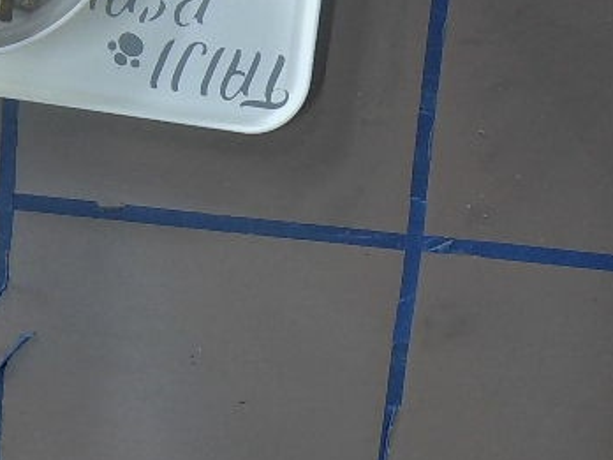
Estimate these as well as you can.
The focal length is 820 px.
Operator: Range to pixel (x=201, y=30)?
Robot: 48 cm
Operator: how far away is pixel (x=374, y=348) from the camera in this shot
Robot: 49 cm
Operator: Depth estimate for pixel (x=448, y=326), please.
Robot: 49 cm
